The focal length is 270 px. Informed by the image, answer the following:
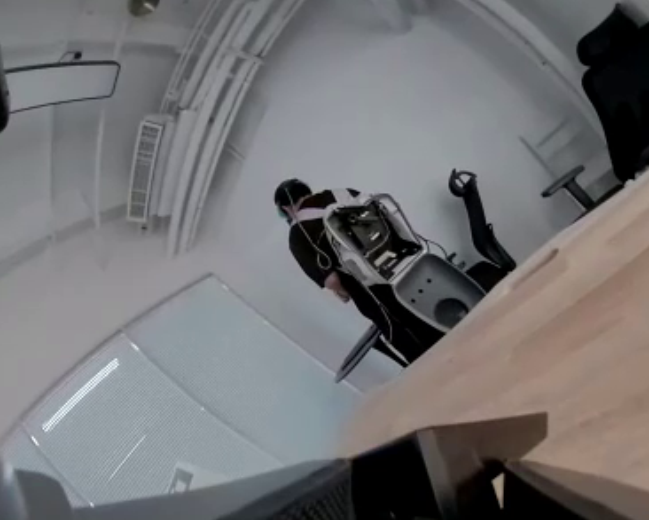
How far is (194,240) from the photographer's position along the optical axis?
2986 millimetres

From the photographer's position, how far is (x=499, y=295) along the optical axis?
16.08 inches

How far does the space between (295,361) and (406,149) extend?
80.52 inches

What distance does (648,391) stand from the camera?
0.07m

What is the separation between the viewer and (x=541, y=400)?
16.2 centimetres

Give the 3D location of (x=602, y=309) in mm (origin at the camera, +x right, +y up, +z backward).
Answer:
(259, -32, -164)

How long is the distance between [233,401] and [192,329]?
0.73 m

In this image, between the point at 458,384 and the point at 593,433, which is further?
the point at 458,384

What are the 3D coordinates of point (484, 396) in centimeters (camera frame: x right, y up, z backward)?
(18.1, -15.6, -24.4)

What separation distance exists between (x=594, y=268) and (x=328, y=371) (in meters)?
2.63

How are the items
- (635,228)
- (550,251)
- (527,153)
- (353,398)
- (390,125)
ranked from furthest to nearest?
(353,398)
(390,125)
(527,153)
(550,251)
(635,228)

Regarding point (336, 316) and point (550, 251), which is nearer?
point (550, 251)

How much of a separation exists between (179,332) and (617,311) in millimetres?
2658

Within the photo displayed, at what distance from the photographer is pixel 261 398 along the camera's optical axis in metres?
2.11

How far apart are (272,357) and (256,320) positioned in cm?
42.1

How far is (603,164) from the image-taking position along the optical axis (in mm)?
1016

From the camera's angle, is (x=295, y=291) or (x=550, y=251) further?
(x=295, y=291)

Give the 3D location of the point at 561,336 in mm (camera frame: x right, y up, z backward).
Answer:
(239, -68, -195)

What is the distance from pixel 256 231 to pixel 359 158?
118.0 centimetres

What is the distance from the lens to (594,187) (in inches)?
41.26

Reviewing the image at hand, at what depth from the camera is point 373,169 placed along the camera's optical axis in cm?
202.4

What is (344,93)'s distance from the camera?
1989 mm

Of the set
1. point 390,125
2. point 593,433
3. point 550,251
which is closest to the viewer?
point 593,433
